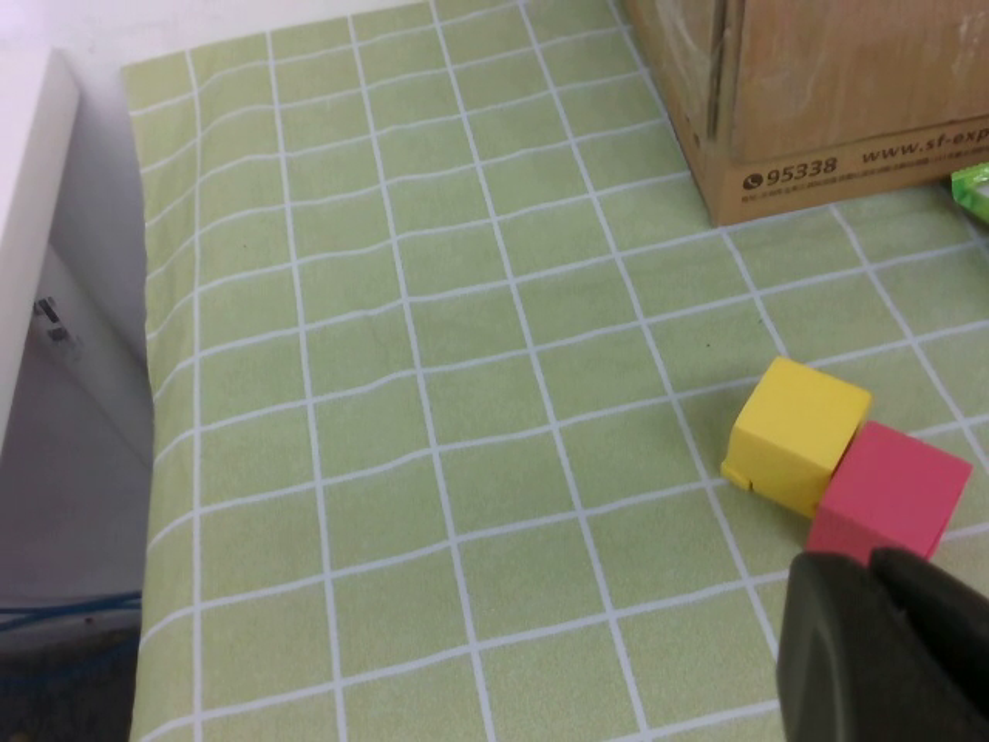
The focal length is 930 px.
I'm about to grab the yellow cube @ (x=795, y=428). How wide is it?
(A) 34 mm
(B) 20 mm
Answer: A
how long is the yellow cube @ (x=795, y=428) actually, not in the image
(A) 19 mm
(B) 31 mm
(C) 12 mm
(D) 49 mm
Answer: D
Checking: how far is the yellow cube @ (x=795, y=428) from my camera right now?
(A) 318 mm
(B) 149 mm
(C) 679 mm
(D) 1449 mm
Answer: A
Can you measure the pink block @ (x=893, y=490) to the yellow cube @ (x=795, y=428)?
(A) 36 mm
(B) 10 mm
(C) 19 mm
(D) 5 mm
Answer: A
